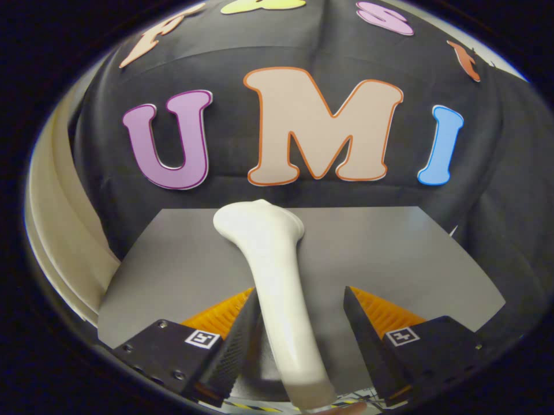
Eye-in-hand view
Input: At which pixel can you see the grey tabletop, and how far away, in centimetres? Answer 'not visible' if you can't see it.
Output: (x=406, y=248), 22.2 cm
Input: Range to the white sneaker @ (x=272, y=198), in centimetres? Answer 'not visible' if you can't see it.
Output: not visible
